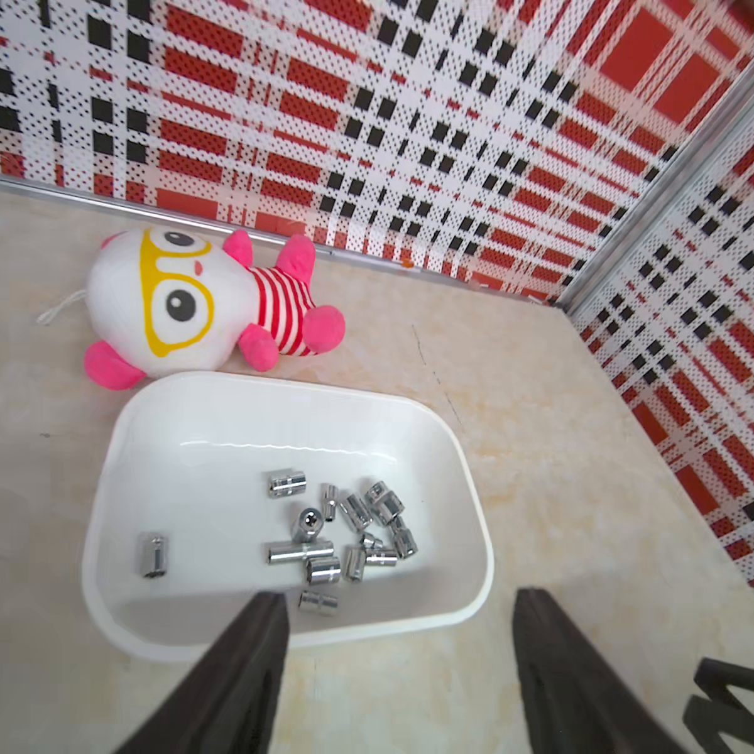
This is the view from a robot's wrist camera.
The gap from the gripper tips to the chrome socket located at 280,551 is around 23.1 centimeters.
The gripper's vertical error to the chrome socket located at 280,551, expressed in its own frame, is 15.3 centimeters down.
